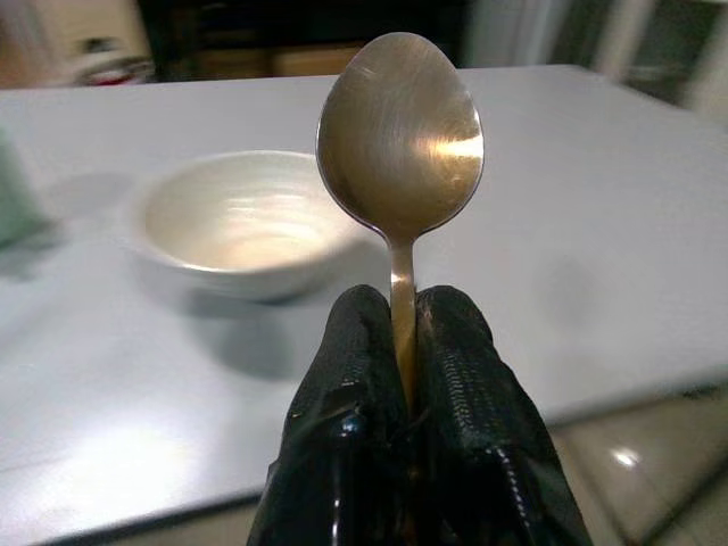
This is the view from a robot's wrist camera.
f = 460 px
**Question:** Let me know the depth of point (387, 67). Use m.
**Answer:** 0.126 meters

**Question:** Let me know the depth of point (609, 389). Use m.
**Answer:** 0.275 meters

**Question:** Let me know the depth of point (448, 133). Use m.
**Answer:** 0.119 meters

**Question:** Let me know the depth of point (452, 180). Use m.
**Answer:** 0.119 meters

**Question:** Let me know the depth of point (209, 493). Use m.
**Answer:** 0.218 meters

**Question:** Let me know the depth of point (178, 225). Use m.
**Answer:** 0.335 meters

